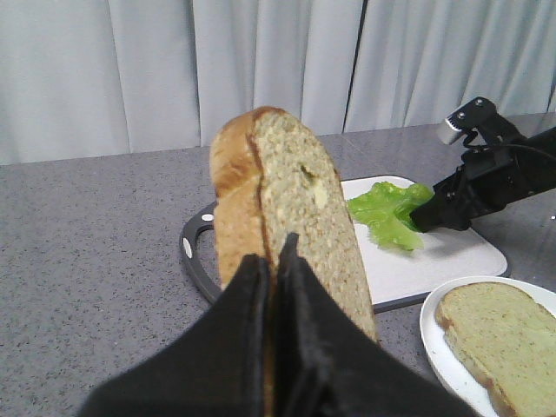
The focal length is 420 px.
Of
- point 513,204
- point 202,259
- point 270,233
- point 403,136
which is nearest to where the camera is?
point 270,233

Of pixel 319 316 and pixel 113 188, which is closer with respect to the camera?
pixel 319 316

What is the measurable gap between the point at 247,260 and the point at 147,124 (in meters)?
0.618

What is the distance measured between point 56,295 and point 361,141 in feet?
1.854

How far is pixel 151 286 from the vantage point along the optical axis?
1.442 feet

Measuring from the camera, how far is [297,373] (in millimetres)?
75

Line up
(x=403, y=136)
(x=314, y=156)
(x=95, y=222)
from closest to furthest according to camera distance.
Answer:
(x=314, y=156) → (x=95, y=222) → (x=403, y=136)

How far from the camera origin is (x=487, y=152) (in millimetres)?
456

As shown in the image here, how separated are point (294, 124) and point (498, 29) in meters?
0.827

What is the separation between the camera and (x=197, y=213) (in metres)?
0.545

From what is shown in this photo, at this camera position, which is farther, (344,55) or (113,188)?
(344,55)

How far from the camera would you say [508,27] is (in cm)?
83.3

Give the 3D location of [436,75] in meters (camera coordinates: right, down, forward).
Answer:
(0.308, -0.223, 0.838)

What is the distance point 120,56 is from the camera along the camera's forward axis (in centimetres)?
62.1

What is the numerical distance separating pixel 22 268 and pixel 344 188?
418 millimetres

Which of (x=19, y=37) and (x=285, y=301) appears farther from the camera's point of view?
(x=19, y=37)

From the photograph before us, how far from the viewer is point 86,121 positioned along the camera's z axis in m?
0.660

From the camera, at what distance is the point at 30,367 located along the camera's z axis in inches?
13.85

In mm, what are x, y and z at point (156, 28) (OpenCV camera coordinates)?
(-177, -233, 621)

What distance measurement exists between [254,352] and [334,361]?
0.052 feet

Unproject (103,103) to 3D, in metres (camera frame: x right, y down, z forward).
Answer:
(-0.266, -0.130, 0.652)

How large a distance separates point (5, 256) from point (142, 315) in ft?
0.614

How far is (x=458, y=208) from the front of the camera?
0.463 m
